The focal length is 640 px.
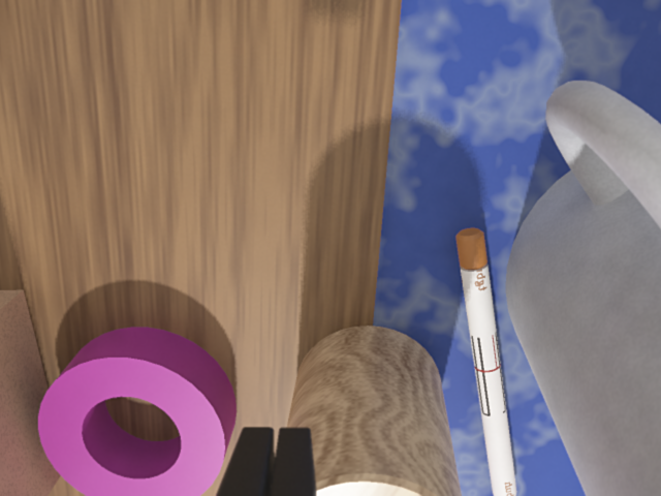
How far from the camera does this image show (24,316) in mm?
207

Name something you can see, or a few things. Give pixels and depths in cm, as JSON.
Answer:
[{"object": "pen", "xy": [486, 359], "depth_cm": 19.9}, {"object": "cylinder", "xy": [375, 415], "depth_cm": 16.0}, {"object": "mug", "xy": [640, 311], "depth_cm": 11.8}]

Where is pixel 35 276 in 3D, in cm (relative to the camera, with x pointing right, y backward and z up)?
(-9.5, -20.6, -0.9)

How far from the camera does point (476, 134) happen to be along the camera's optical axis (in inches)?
7.17

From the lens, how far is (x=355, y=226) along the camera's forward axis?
19.3 cm

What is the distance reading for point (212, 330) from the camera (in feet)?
0.69

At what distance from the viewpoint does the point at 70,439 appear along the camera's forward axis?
205mm

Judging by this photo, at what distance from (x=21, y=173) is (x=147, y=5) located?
0.211ft

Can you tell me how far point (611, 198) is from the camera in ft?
0.51

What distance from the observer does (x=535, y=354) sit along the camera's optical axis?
0.16 metres

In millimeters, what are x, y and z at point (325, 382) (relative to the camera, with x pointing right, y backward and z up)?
(-1, -180, -38)

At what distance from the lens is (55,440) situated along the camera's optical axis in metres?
0.21

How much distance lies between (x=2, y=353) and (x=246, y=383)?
0.07m

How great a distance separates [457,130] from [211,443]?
123 millimetres

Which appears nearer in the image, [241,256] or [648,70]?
[648,70]

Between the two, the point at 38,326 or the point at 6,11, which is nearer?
the point at 6,11

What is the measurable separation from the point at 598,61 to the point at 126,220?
14.4cm
